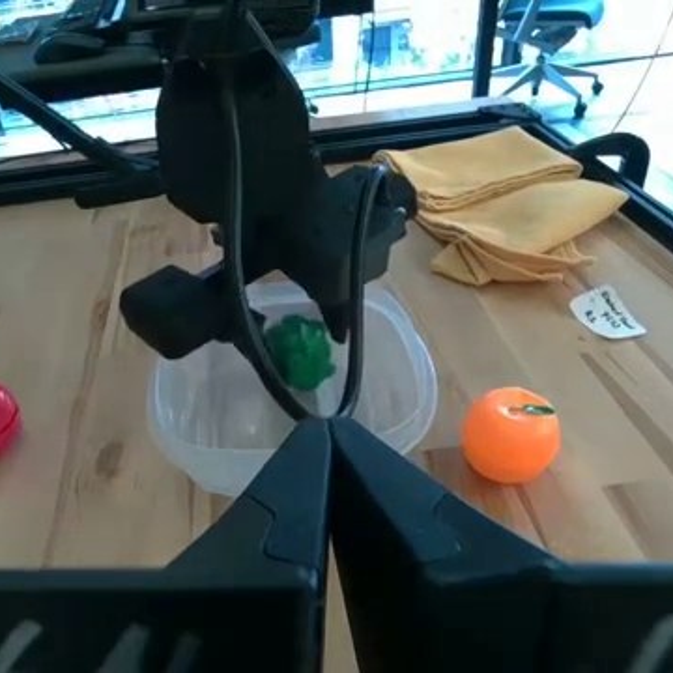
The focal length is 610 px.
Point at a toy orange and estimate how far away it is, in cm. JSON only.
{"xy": [511, 423], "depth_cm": 32.8}
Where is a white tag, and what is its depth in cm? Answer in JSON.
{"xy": [597, 307], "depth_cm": 47.4}
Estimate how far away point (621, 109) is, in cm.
345.0
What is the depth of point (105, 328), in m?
0.51
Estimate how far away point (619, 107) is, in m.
3.48
